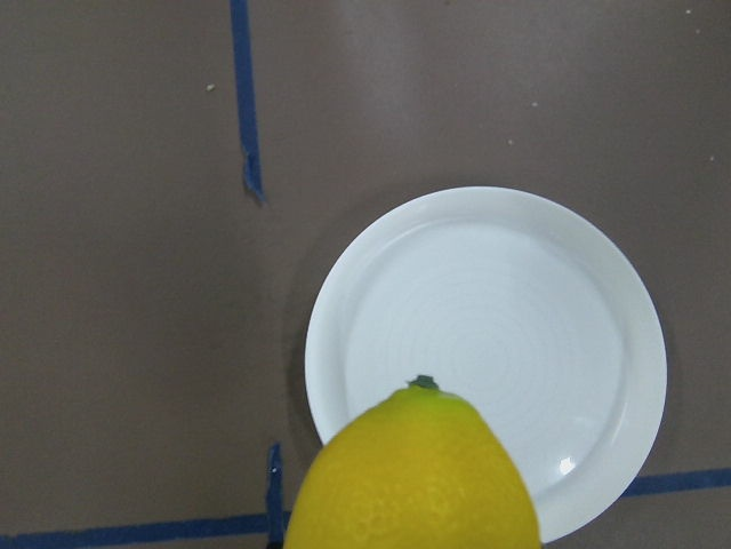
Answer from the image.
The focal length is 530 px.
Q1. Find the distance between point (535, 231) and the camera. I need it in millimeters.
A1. 288 mm

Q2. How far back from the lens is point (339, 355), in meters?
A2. 0.28 m

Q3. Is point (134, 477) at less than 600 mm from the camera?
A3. yes

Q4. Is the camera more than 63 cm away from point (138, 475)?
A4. no

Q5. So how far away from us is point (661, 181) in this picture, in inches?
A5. 12 in

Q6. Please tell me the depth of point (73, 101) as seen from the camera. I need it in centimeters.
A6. 29 cm

